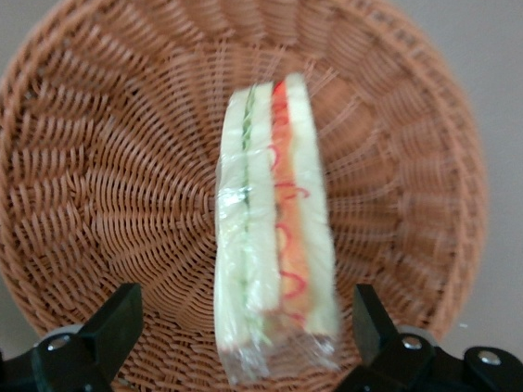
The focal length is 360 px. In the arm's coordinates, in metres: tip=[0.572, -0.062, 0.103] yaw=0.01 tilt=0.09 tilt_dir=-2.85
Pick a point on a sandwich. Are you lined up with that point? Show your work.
Sandwich: pixel (273, 225)
Where the gripper would land: (250, 289)
Gap right in the image ≈ 0.011 m
Gap up in the image ≈ 0.032 m
Image right, in the arm's axes = (cos(yaw), sin(yaw)) = (cos(0.01), sin(0.01)) = (1.000, 0.010)
Image up, in the arm's axes = (-sin(yaw), cos(yaw)) = (-0.010, 1.000)
Move = gap right × image right + gap up × image up = 0.011 × (1.000, 0.010) + 0.032 × (-0.010, 1.000) = (0.011, 0.032) m
Target = tip + move = (0.572, -0.062) + (0.011, 0.032) = (0.583, -0.030) m
Distance to move = √(0.011² + 0.032²) = 0.034 m
Lined up (within 0.02 m)? 0.034 ≥ 0.02, so no
